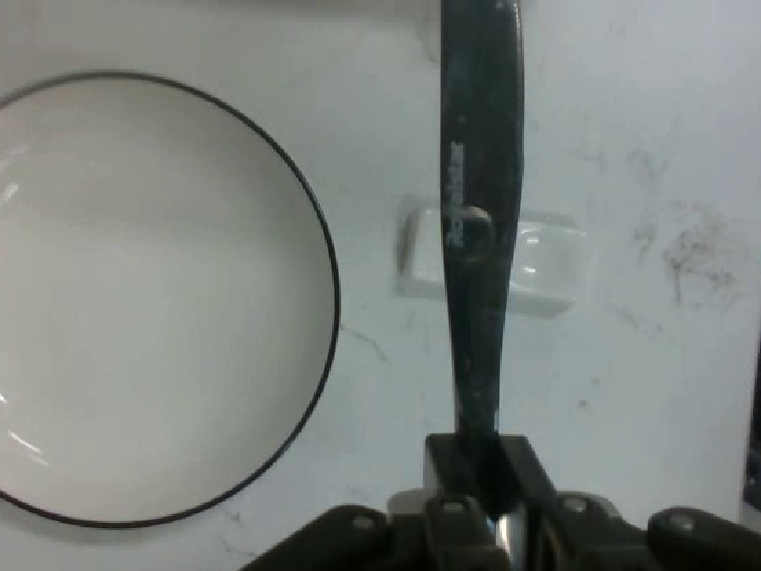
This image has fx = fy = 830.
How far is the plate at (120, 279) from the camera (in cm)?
34.3
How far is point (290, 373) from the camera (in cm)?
36.0
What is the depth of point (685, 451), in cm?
36.8
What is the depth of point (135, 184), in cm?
36.1
